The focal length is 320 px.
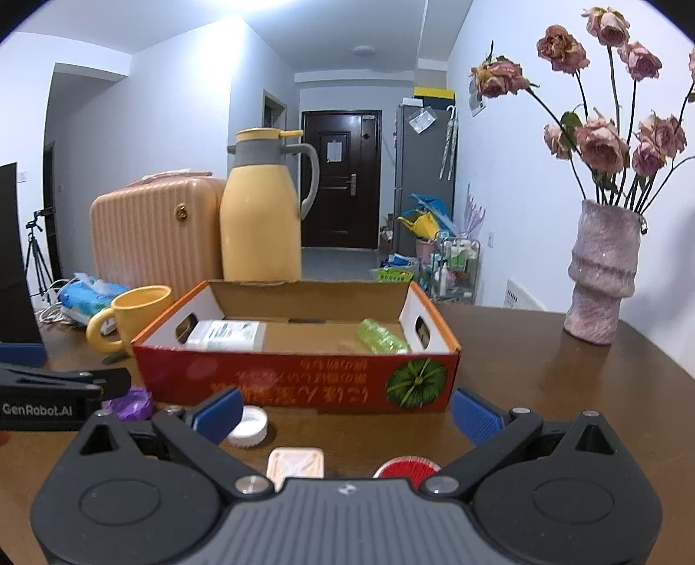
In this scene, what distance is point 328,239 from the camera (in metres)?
4.735

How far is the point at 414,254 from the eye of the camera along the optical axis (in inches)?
119.58

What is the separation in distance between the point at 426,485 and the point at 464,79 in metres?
3.016

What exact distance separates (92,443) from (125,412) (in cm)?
26.6

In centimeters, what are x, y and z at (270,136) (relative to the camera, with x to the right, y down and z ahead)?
(-12.6, -28.6, 45.5)

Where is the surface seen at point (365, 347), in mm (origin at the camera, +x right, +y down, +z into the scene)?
(24, 47, 442)

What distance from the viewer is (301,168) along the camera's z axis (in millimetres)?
4478

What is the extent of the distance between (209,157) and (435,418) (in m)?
2.926

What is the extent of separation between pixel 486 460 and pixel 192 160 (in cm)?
314.5

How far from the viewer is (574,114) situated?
1.005 ft

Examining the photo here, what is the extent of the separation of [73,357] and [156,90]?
3258 millimetres

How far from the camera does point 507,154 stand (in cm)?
140.2

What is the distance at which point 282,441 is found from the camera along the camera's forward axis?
27.3 centimetres

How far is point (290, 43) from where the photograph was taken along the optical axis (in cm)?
270.7

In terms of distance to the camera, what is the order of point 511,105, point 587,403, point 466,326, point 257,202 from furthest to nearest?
point 511,105 → point 466,326 → point 257,202 → point 587,403

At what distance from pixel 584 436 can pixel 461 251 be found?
1937mm

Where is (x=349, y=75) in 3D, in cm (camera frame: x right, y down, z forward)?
(1.8, -333.4, 364.0)

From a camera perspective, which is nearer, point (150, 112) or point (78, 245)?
point (150, 112)

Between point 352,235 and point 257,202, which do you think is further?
point 352,235

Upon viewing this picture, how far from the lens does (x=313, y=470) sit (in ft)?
0.671

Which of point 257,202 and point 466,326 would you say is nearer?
point 257,202

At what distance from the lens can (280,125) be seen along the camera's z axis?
3682 mm

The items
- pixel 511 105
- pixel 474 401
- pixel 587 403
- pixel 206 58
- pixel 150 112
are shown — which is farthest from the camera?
pixel 150 112
